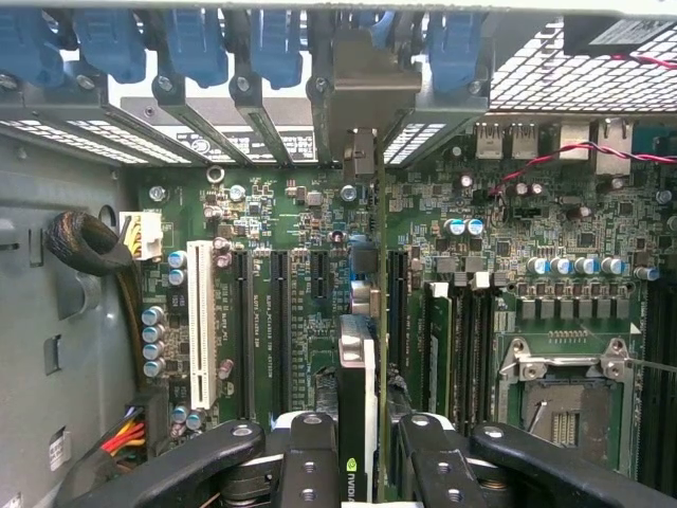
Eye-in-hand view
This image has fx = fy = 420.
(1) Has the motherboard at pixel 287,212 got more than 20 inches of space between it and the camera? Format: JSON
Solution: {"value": false}
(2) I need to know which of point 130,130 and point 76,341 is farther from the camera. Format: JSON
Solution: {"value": "point 76,341"}
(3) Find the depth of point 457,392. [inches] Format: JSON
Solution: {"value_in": 8.9}
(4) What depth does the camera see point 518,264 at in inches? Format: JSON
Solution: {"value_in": 8.8}
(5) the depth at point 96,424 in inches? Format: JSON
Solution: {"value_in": 7.5}
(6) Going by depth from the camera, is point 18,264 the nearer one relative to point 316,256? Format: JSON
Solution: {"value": true}
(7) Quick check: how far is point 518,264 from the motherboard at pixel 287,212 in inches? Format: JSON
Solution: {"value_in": 5.0}
